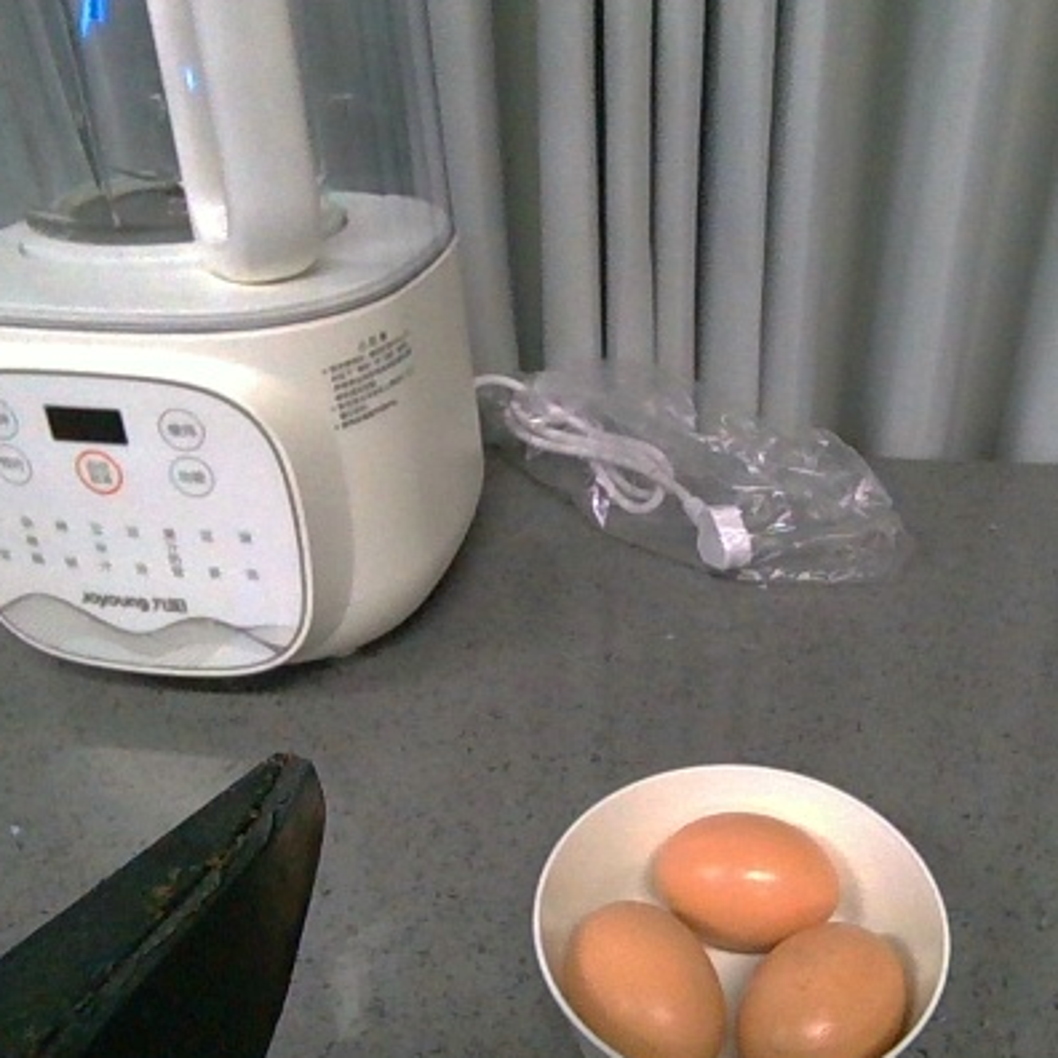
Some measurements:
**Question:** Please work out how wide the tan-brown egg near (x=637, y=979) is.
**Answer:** It's about 0.049 meters across.

